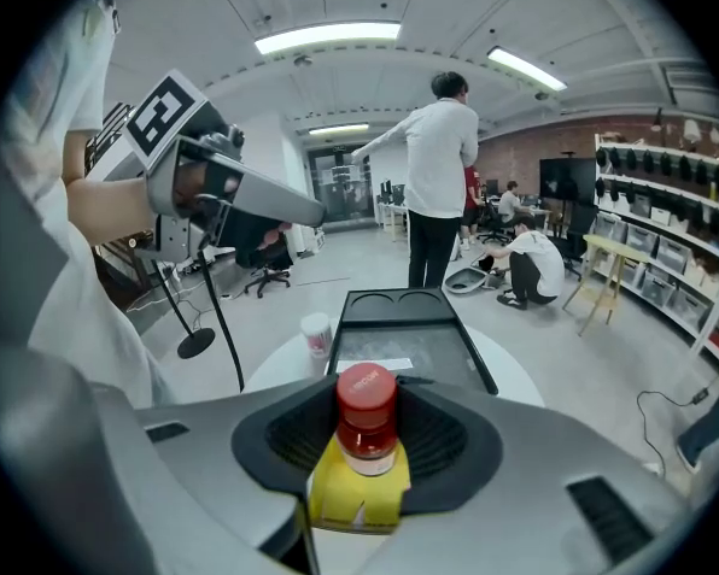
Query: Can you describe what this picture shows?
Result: A wide-angle view from a gripper shows a red-capped bottle between its jaws, a black tray on a round white table, and several people in a workshop-like room.
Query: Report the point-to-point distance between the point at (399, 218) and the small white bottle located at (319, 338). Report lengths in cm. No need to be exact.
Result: My estimate is 441 cm.
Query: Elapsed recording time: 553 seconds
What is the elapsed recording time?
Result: 553 seconds
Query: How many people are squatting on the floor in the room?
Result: One person
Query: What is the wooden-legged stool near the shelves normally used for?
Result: It is normally used for sitting on.
